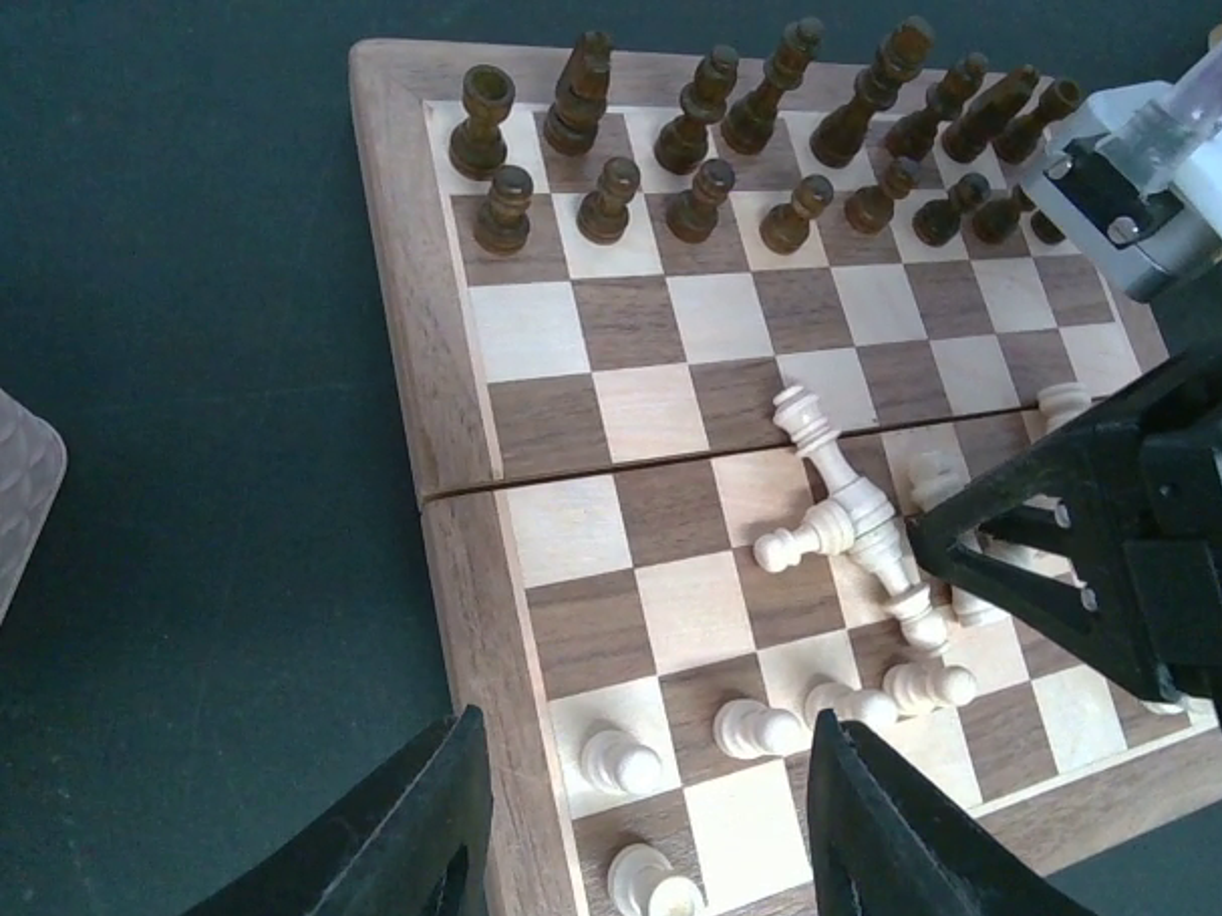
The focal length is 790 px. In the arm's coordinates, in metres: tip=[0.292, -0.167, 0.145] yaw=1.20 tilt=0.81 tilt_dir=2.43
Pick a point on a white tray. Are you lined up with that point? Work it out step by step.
White tray: pixel (33, 453)
Spot straight below the gripper: (507, 749)
Error right in the image ≈ -0.117 m
Error up in the image ≈ 0.066 m
Image right, in the arm's axes = (cos(yaw), sin(yaw)) = (cos(1.20), sin(1.20)) = (0.362, 0.932)
Image up, in the arm's axes = (-sin(yaw), cos(yaw)) = (-0.932, 0.362)
Move = error right · image right + error up · image up = -0.117 · (0.362, 0.932) + 0.066 · (-0.932, 0.362) = (-0.104, -0.085) m
Goal = tip + move = (0.292, -0.167) + (-0.104, -0.085) = (0.188, -0.252) m
Length of the move = √((-0.104)² + (-0.085)²) = 0.134 m
Lined up (within 0.02 m)? 0.134 ≥ 0.02, so no
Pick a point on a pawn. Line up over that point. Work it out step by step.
Pawn: pixel (600, 216)
Spot straight below the gripper: (507, 749)
Error right in the image ≈ 0.015 m
Error up in the image ≈ 0.151 m
Image right, in the arm's axes = (cos(yaw), sin(yaw)) = (cos(1.20), sin(1.20)) = (0.362, 0.932)
Image up, in the arm's axes = (-sin(yaw), cos(yaw)) = (-0.932, 0.362)
Move = error right · image right + error up · image up = 0.015 · (0.362, 0.932) + 0.151 · (-0.932, 0.362) = (-0.135, 0.069) m
Goal = tip + move = (0.292, -0.167) + (-0.135, 0.069) = (0.157, -0.098) m
Length of the move = √((-0.135)² + 0.069²) = 0.152 m
Lined up before moving (within 0.02 m)? 0.152 ≥ 0.02, so no
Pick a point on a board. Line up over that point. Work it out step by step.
Board: pixel (570, 353)
Spot straight below the gripper: (507, 749)
Error right in the image ≈ 0.011 m
Error up in the image ≈ 0.109 m
Image right, in the arm's axes = (cos(yaw), sin(yaw)) = (cos(1.20), sin(1.20)) = (0.362, 0.932)
Image up, in the arm's axes = (-sin(yaw), cos(yaw)) = (-0.932, 0.362)
Move = error right · image right + error up · image up = 0.011 · (0.362, 0.932) + 0.109 · (-0.932, 0.362) = (-0.098, 0.050) m
Goal = tip + move = (0.292, -0.167) + (-0.098, 0.050) = (0.194, -0.117) m
Length of the move = √((-0.098)² + 0.050²) = 0.110 m
Lined up before moving (within 0.02 m)? 0.110 ≥ 0.02, so no
